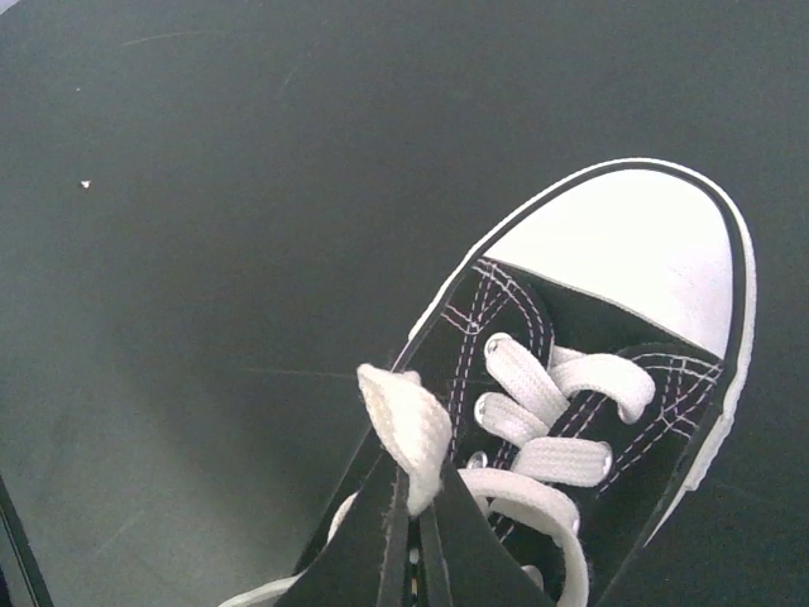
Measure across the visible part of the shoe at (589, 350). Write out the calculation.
Physical span ≈ 8.9 cm
Opposite edges: (477, 245), (711, 464)
Span in pixels = √((711 - 477)² + (464 - 245)²) = 320 px
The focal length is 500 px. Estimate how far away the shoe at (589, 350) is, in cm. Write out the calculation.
Depth = focal length · physical span / span in pixels = 500 · 8.9 / 320 = 13.9 cm
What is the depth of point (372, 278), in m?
0.204
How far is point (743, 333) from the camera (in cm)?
12.7
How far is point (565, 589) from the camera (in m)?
0.102
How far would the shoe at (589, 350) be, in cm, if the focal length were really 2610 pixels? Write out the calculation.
Depth = focal length · physical span / span in pixels = 2610 · 8.9 / 320 = 72.6 cm
